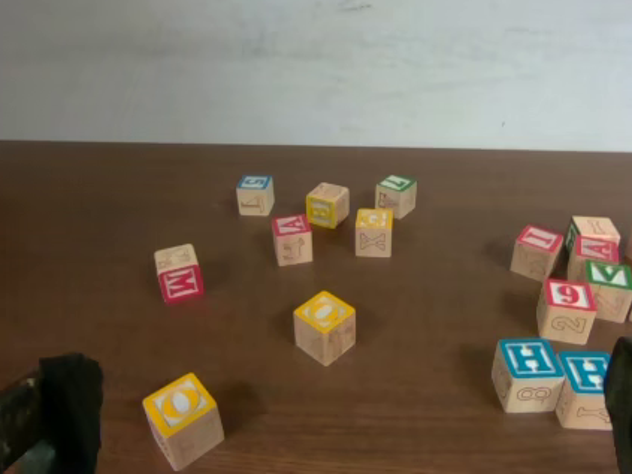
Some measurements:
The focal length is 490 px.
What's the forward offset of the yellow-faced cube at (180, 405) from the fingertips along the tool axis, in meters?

0.114 m.

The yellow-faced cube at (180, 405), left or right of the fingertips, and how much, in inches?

3.3 in to the left.

